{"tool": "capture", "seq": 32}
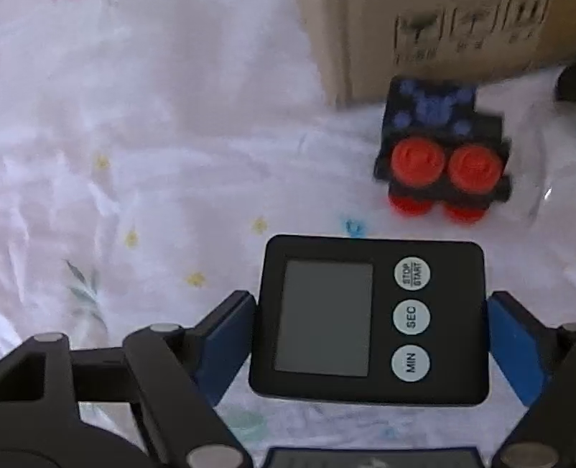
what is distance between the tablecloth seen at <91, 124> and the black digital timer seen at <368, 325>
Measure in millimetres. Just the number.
171
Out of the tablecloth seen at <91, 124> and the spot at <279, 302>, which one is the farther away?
tablecloth seen at <91, 124>
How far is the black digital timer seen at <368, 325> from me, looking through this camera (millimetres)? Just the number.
147
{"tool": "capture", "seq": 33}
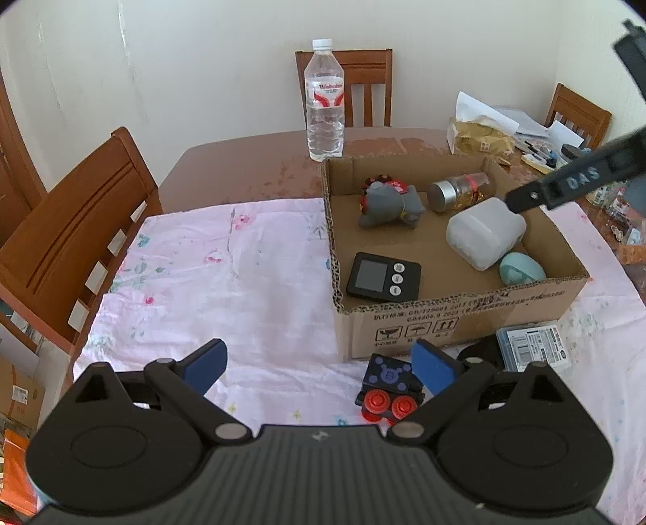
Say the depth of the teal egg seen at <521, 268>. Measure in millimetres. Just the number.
264
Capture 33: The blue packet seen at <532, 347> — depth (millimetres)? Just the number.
222
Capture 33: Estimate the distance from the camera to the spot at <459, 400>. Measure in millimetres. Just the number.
70
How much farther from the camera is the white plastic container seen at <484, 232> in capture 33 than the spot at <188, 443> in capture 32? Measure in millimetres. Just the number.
204
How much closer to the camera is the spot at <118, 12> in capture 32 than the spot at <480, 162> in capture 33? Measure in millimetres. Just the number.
99
